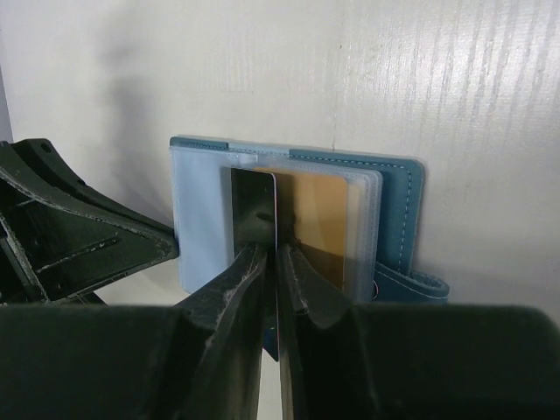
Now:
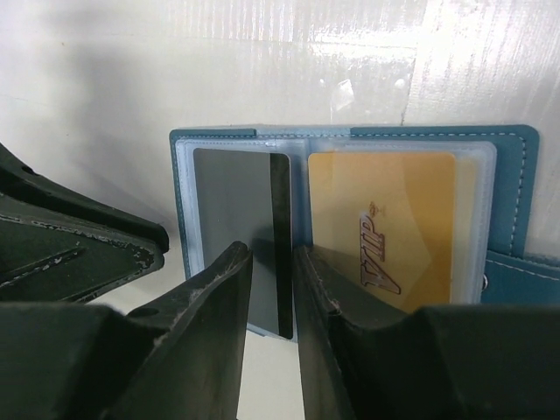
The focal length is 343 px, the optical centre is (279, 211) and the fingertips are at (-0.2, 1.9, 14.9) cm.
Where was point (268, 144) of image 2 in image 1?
[233, 156]
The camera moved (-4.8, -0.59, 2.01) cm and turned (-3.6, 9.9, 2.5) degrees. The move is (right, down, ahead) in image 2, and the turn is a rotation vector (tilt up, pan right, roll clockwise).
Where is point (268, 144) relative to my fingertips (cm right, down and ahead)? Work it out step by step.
Match in image 1: (233, 156)
Lens distortion: small
With the camera's turn undone = (233, 156) rotated by (3.6, -9.9, -2.5) degrees = (167, 134)
Disparity in x = 167 - 268 = -101 px
Pixels from centre = 167 - 279 = -112 px
Depth = (focal length * move right - pixels from centre * move ahead) / disparity = (343 * (-4.8) - (-112) * 2.01) / (-101) = (-1646.4 - (-225.12)) / (-101) = -1421.28 / (-101) = 14.1 cm
Right of the camera = (x - centre x) * depth / focal length = (268 - 279) * 14.1 / 343 = -0.5 cm
Down from the camera = (y - centre y) * depth / focal length = (144 - 211) * 14.1 / 343 = -2.8 cm
From the fingertips = (right, down, depth) - fingertips = (-0.5, -2.8, 14.1) - (-0.2, 1.9, 14.9) = (-0.3, -4.7, -0.8) cm
Between the fingers? no
